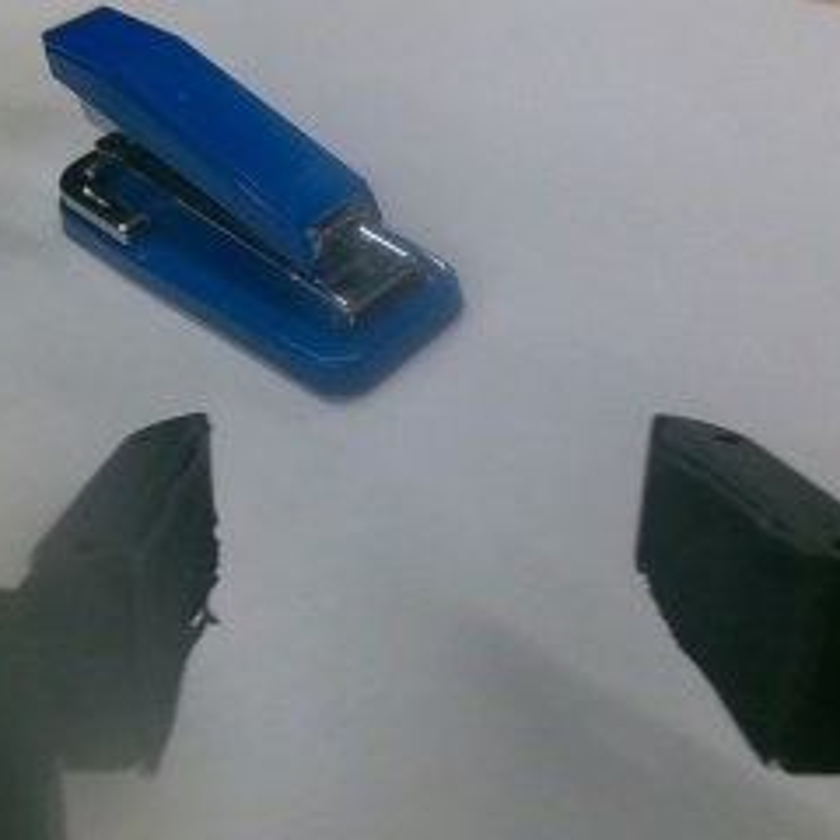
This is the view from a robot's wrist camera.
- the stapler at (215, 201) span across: 0.060 metres
